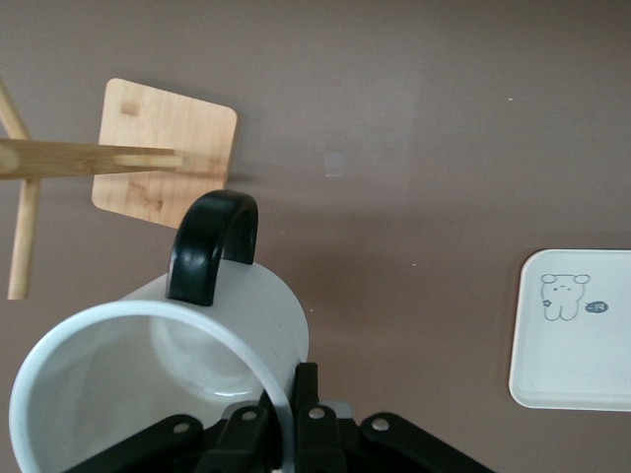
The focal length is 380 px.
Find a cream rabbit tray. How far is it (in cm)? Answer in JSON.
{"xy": [570, 364], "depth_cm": 49.7}
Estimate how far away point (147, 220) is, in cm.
47.6
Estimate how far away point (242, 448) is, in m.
0.096
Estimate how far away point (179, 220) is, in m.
0.474
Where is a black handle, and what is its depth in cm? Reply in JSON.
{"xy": [220, 224], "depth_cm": 13.8}
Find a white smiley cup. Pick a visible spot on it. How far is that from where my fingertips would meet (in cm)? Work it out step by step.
Where the fingertips would meet: at (294, 385), depth ≈ 16.4 cm
White smiley cup: at (198, 349), depth ≈ 20.0 cm
Forward = object depth - fingertip depth = 20.0 - 16.4 = 3.6 cm
Right of the fingertips ≈ -5.2 cm
Down from the fingertips ≈ -0.5 cm
Total distance = sqrt(forward^2 + right^2 + down^2) = sqrt(3.6^2 + (-5.2)^2 + (-0.5)^2) = 6.3 cm
